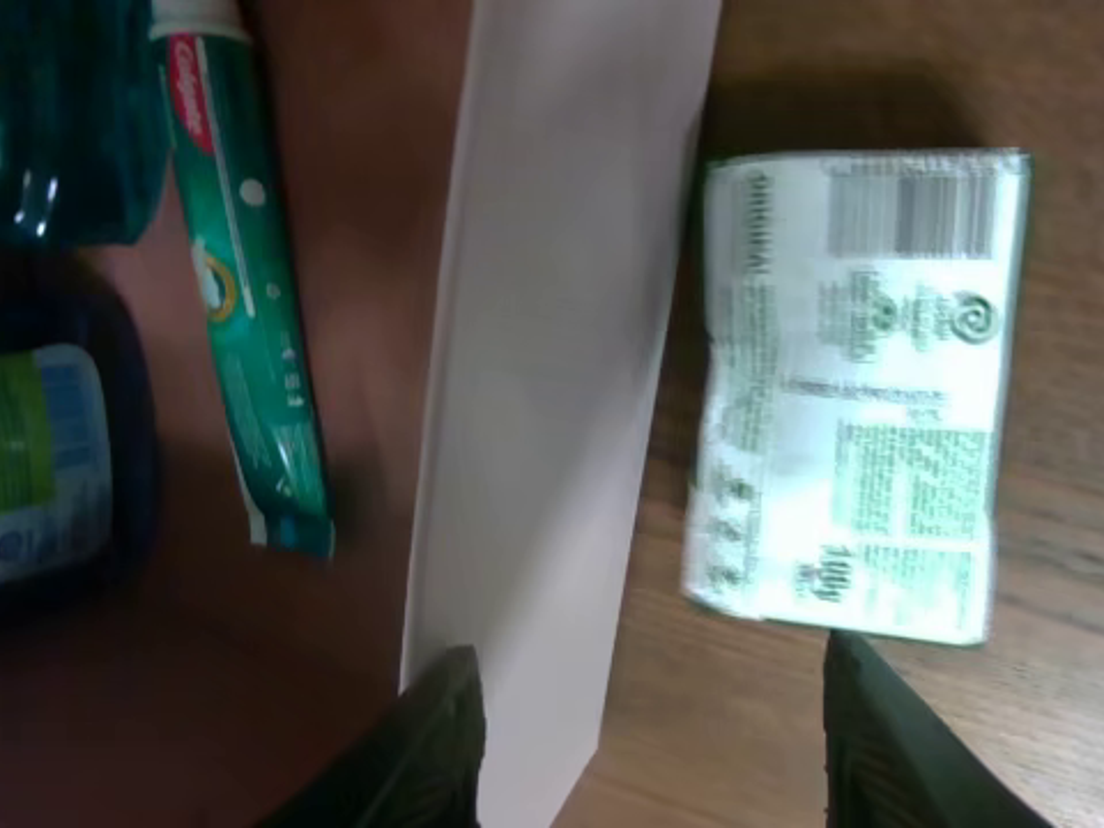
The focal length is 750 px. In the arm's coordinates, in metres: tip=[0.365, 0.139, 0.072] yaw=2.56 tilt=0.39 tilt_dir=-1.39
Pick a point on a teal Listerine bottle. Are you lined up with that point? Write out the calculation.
Teal Listerine bottle: at (28, 113)
Spot straight below the gripper: (698, 551)
Gap right in the picture ~ -0.146 m
Gap up in the picture ~ 0.088 m
Picture right, in the arm's axes = (cos(yaw), sin(yaw)) = (cos(2.56), sin(2.56)) = (-0.836, 0.549)
Picture up, in the arm's axes = (-sin(yaw), cos(yaw)) = (-0.549, -0.836)
Move = gap right * picture right + gap up * picture up = -0.146 * (-0.836, 0.549) + 0.088 * (-0.549, -0.836) = (0.074, -0.154) m
Goal = tip + move = (0.365, 0.139) + (0.074, -0.154) = (0.439, -0.015) m
Length of the move = sqrt(0.074**2 + (-0.154)**2) = 0.171 m
Lined up (within 0.02 m)? 0.171 >= 0.02, so no
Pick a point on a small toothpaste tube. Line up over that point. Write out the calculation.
Small toothpaste tube: at (198, 35)
Spot straight below the gripper: (698, 551)
Gap right in the picture ~ -0.117 m
Gap up in the picture ~ 0.107 m
Picture right, in the arm's axes = (cos(yaw), sin(yaw)) = (cos(2.56), sin(2.56)) = (-0.836, 0.549)
Picture up, in the arm's axes = (-sin(yaw), cos(yaw)) = (-0.549, -0.836)
Move = gap right * picture right + gap up * picture up = -0.117 * (-0.836, 0.549) + 0.107 * (-0.549, -0.836) = (0.039, -0.154) m
Goal = tip + move = (0.365, 0.139) + (0.039, -0.154) = (0.404, -0.015) m
Length of the move = sqrt(0.039**2 + (-0.154)**2) = 0.159 m
Already lined up (within 0.02 m)? 0.159 >= 0.02, so no
